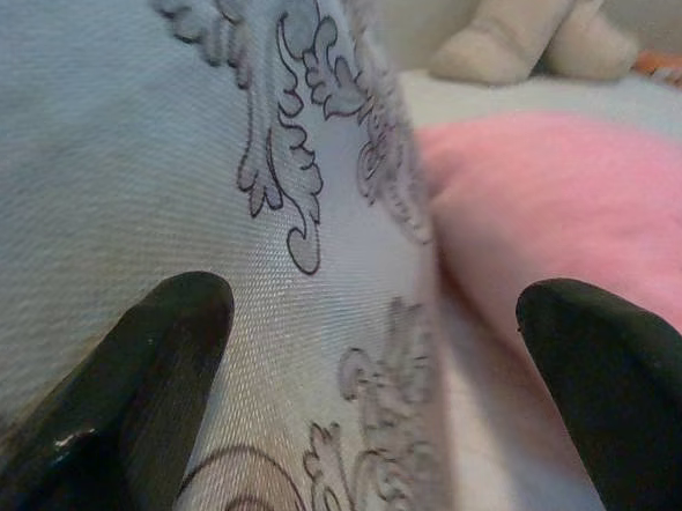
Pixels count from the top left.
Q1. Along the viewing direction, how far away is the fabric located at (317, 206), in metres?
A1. 0.173 m

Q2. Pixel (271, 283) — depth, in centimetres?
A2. 14.3 cm

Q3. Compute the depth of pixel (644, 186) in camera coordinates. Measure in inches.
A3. 11.9 in

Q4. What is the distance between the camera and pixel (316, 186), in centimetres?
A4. 17.3 cm

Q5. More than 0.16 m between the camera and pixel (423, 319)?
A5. yes

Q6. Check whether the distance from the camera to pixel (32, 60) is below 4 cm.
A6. no

